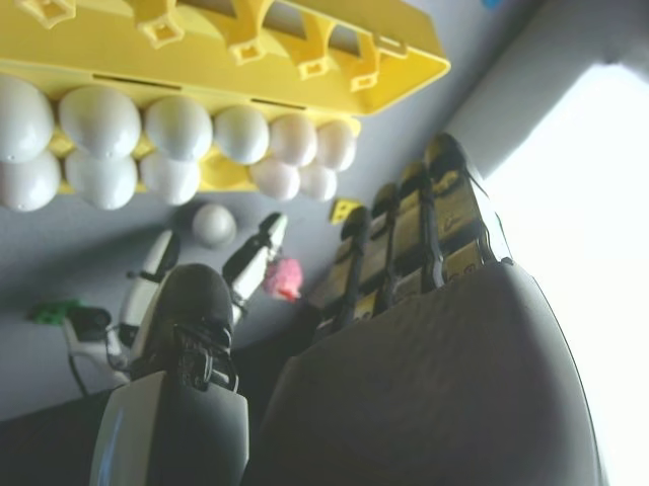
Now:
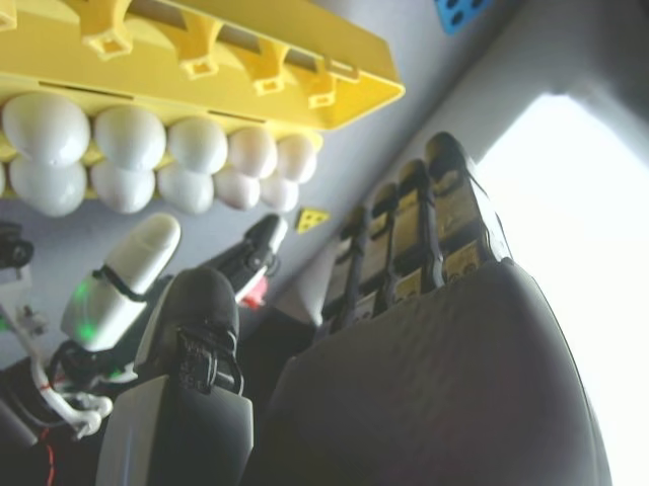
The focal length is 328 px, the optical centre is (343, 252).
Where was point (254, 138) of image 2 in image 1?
[294, 125]
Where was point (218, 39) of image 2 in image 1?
[264, 25]
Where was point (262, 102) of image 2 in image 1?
[303, 89]
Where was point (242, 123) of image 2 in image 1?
[283, 110]
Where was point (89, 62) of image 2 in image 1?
[140, 53]
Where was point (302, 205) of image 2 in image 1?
[337, 194]
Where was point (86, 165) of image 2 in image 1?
[136, 158]
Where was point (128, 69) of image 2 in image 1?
[176, 59]
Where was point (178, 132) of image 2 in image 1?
[223, 121]
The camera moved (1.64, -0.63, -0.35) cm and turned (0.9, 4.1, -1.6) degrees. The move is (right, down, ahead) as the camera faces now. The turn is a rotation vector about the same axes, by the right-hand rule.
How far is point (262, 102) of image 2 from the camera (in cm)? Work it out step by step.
In image 1: (303, 89)
Lens distortion: small
Corrected for the turn = (303, 89) rotated by (-0.9, -4.1, 1.6) degrees = (284, 92)
Parallax in x = 284 - 262 = 22 px
Pixels from centre = 284 - 343 = -59 px
Depth = (focal length * move right - pixels from centre * move ahead) / parallax = (328 * 1.64 - (-59) * (-0.35)) / 22 = (537.92 - 20.65) / 22 = 517.27 / 22 = 23.5 cm
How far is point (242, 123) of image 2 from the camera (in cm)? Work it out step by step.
In image 1: (283, 110)
Lens distortion: small
Corrected for the turn = (283, 110) rotated by (-0.9, -4.1, 1.6) degrees = (263, 112)
Parallax in x = 263 - 242 = 21 px
Pixels from centre = 263 - 343 = -80 px
Depth = (focal length * move right - pixels from centre * move ahead) / parallax = (328 * 1.64 - (-80) * (-0.35)) / 21 = (537.92 - 28) / 21 = 509.92 / 21 = 24.3 cm
